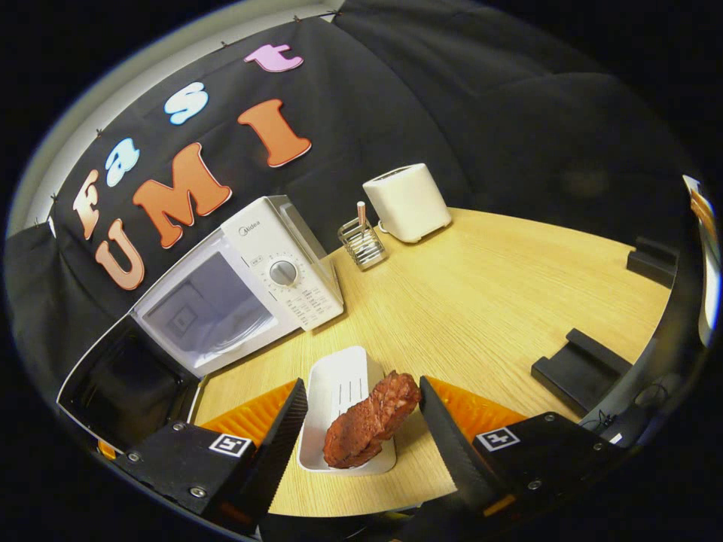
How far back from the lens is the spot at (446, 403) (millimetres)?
103 mm
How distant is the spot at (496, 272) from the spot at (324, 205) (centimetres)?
61.8 cm
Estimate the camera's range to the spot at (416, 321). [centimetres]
29.7 cm
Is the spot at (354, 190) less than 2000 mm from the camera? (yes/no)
yes
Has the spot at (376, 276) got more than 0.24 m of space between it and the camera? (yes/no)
yes
